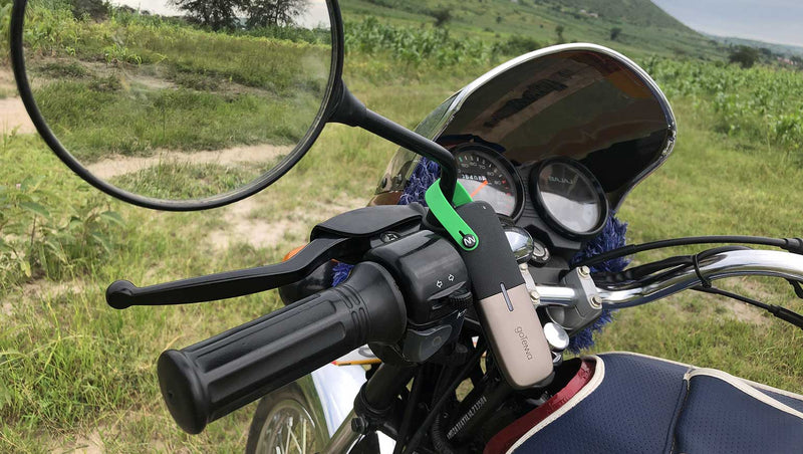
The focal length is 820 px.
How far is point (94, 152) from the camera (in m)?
0.421
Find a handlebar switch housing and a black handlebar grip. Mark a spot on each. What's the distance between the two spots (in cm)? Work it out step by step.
Handlebar switch housing: at (424, 293), depth ≈ 40.6 cm
Black handlebar grip: at (279, 347), depth ≈ 36.4 cm
Difference in the image plane ≈ 6.8 cm
Depth difference = 40.6 - 36.4 = 4.2 cm
Total distance = sqrt(difference in the image plane^2 + depth difference^2) = sqrt(6.8^2 + 4.2^2) = 8.0 cm
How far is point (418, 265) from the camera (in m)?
0.409
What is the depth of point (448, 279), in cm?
41.5
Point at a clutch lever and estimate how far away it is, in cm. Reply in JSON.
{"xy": [302, 264], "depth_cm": 41.2}
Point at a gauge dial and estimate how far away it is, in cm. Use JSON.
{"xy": [569, 197], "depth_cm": 70.0}
